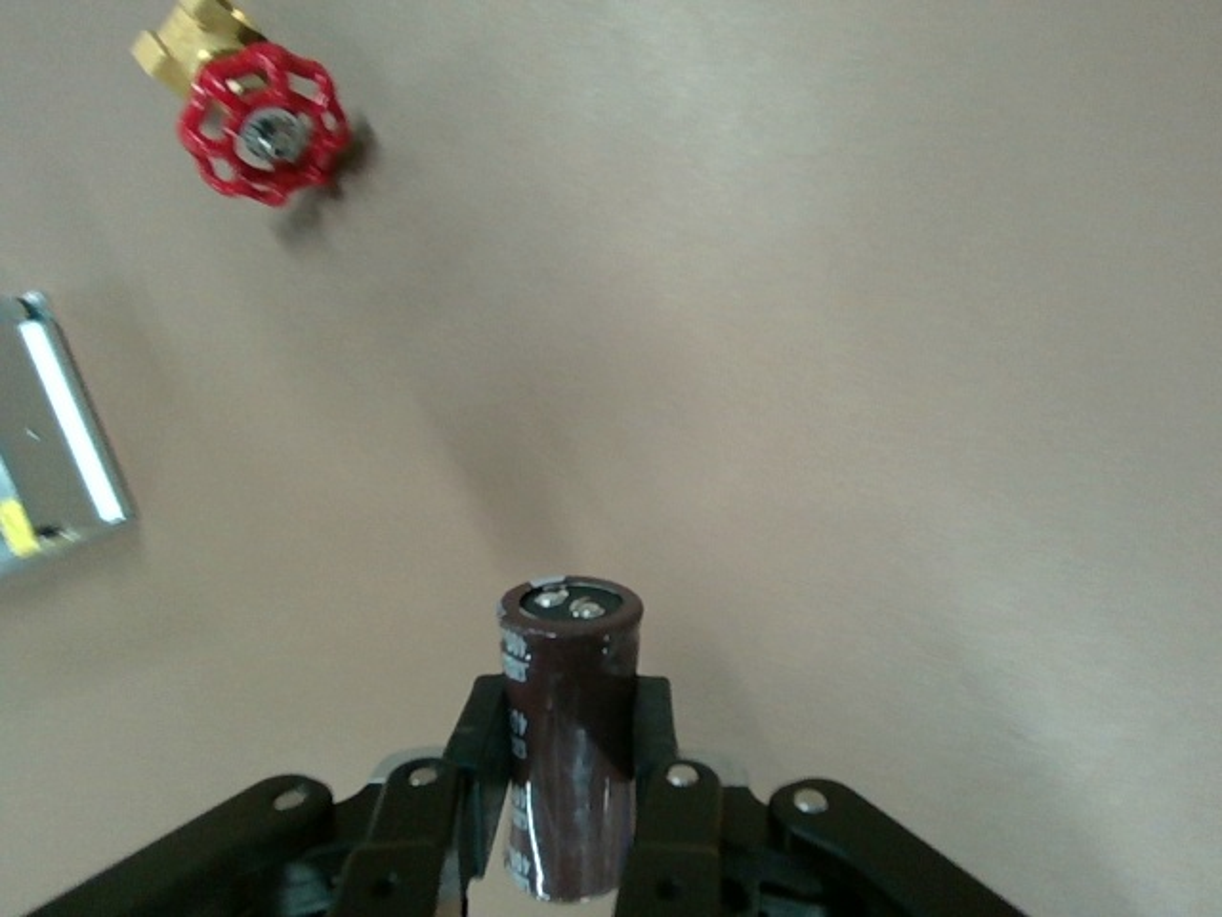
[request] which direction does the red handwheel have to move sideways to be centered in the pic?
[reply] right
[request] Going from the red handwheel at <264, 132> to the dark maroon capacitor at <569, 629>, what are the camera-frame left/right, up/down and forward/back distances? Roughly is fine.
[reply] 10 centimeters to the right, 13 centimeters down and 9 centimeters back
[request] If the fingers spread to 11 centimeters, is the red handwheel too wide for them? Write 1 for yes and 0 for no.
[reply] 0
